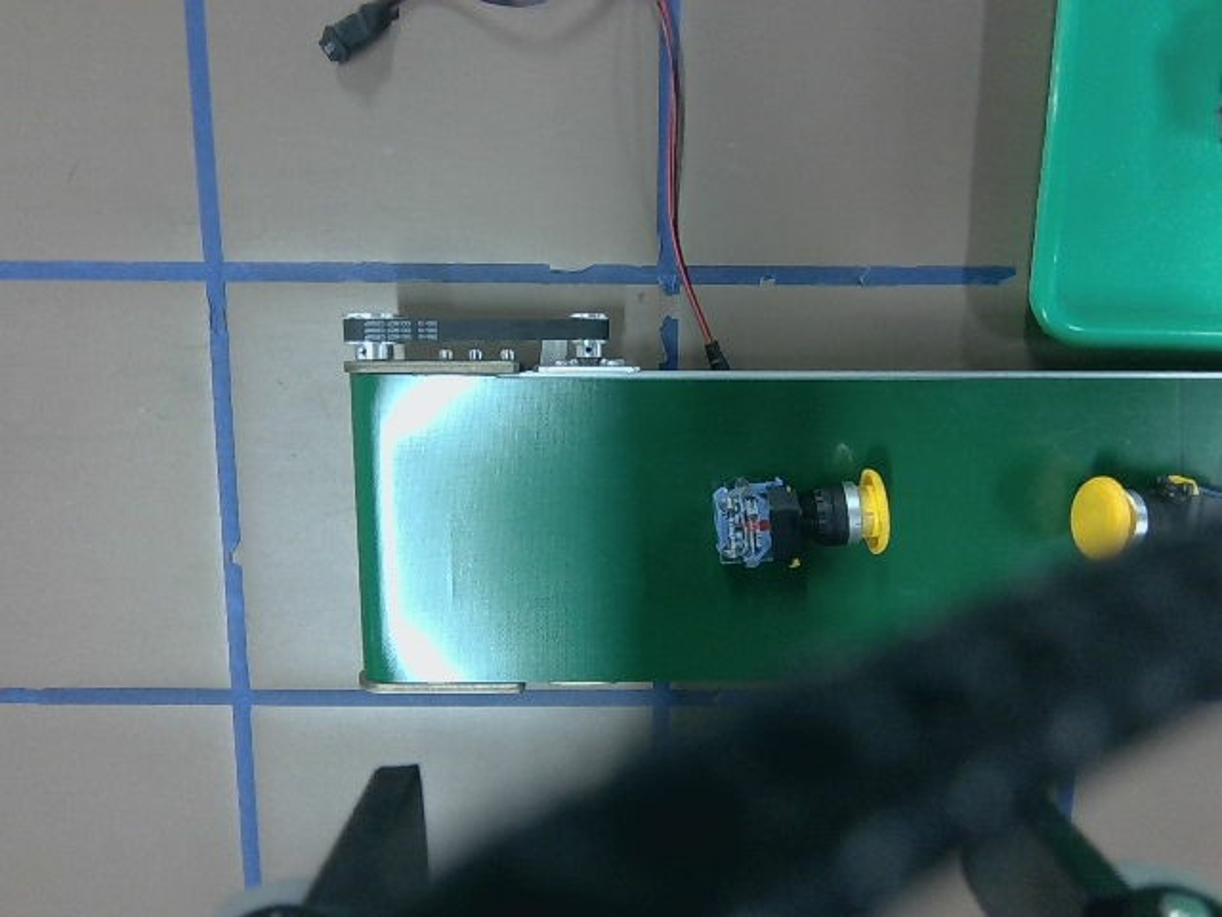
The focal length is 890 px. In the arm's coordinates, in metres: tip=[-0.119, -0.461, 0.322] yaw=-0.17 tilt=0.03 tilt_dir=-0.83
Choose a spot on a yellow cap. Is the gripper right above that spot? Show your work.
Yellow cap: at (1100, 514)
Where the gripper would land: (635, 513)
Gap right in the image: about 0.217 m
Gap up in the image: about -0.003 m
Image right, in the arm's axes = (cos(yaw), sin(yaw)) = (cos(-0.17), sin(-0.17)) = (0.986, -0.169)
Image up, in the arm's axes = (-sin(yaw), cos(yaw)) = (0.169, 0.986)
Move = gap right * image right + gap up * image up = 0.217 * (0.986, -0.169) + (-0.003) * (0.169, 0.986) = (0.213, -0.040) m
Goal = tip + move = (-0.119, -0.461) + (0.213, -0.040) = (0.094, -0.501) m
Length of the move = sqrt(0.213^2 + (-0.040)^2) = 0.217 m
Lined up (within 0.02 m)? 0.217 >= 0.02, so no
